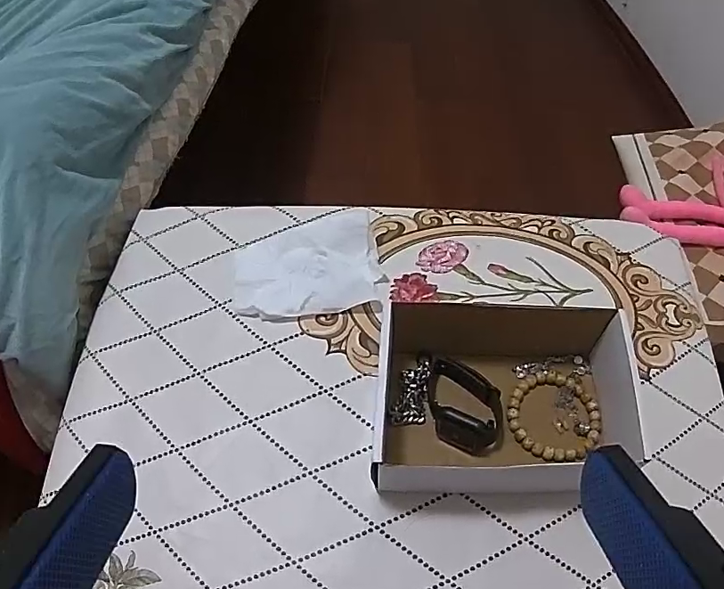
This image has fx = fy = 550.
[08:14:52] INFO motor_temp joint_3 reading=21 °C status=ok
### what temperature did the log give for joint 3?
the log gave 21 °C for joint 3.

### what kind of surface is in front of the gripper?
it's a table with a white cover that has a dotted diamond pattern and some flowers.

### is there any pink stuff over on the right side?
yes, there is

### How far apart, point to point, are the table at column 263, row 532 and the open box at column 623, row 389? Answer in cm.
About 26.9 cm.

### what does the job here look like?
sorting or packing up accessories

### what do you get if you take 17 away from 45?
28

